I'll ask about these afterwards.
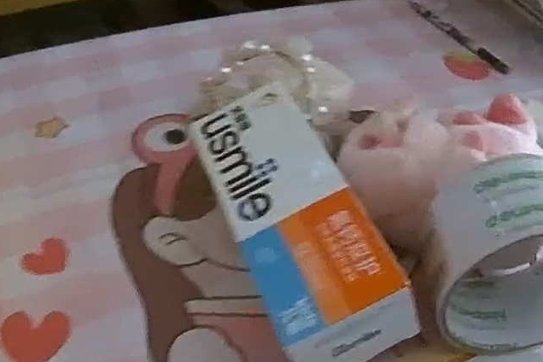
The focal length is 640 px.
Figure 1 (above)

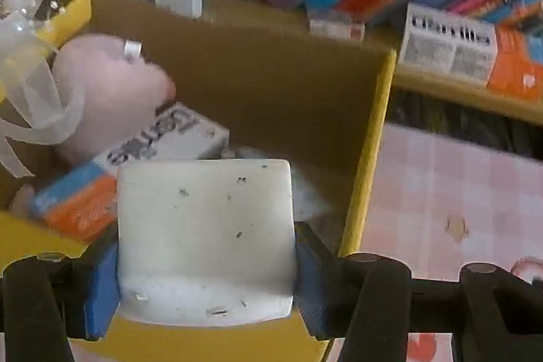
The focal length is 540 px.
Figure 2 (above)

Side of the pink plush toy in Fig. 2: left.
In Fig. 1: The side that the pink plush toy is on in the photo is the right.
